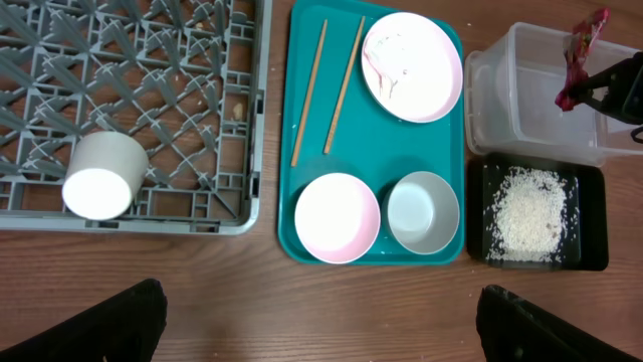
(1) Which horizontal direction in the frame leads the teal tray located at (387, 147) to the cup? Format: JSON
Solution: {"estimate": "left"}
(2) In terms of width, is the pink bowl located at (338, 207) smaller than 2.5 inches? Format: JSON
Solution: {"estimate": false}
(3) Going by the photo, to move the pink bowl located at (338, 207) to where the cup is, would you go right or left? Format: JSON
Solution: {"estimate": "left"}
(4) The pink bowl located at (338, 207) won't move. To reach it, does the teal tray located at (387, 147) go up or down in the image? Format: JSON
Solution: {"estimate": "down"}
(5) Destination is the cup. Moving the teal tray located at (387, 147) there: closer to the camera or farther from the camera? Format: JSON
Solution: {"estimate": "closer"}
